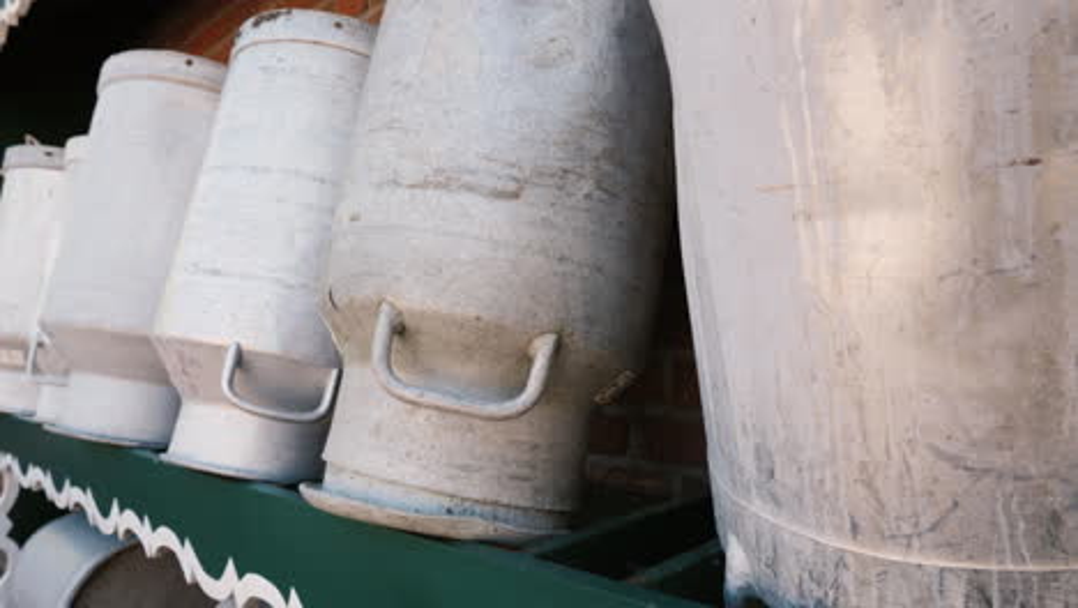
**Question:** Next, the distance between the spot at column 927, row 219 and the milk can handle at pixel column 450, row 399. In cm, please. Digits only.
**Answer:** 40.7

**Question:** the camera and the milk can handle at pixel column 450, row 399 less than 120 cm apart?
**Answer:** yes

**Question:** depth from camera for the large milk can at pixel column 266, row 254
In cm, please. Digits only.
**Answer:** 103.9

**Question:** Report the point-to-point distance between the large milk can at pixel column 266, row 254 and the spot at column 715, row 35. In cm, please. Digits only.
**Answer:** 59.0

